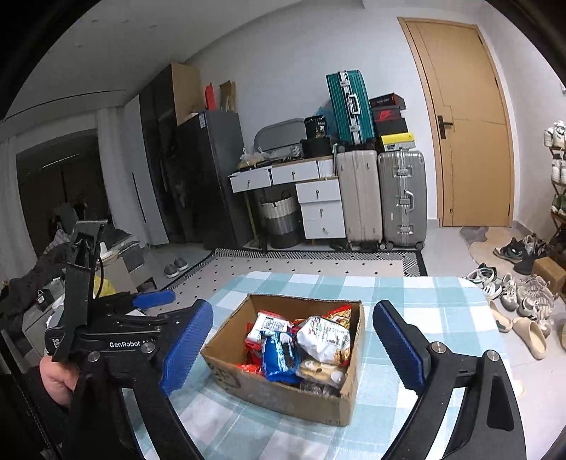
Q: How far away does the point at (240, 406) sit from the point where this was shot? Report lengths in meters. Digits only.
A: 0.29
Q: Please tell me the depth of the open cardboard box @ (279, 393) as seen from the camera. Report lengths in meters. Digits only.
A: 0.23
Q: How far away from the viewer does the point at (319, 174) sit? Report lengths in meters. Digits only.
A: 1.82
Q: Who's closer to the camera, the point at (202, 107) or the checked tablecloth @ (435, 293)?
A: checked tablecloth @ (435, 293)
